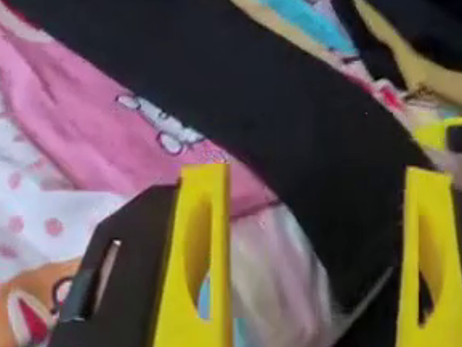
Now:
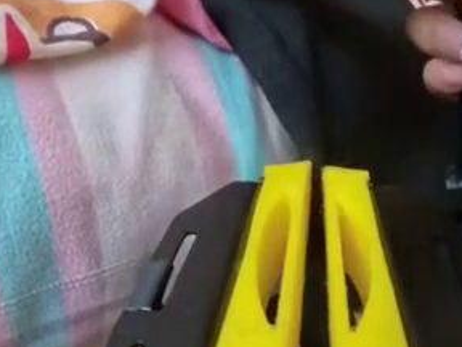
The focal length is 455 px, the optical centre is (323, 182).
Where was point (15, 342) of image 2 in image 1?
out of view
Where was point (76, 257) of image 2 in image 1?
out of view
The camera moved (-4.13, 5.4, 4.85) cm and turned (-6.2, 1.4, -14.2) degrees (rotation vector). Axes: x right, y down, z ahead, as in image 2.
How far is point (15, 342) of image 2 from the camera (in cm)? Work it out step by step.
In image 1: out of view, so can't triangulate
Estimated depth ≈ 12.3 cm
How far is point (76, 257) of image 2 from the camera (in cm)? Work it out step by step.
In image 1: out of view, so can't triangulate
Estimated depth ≈ 13.7 cm
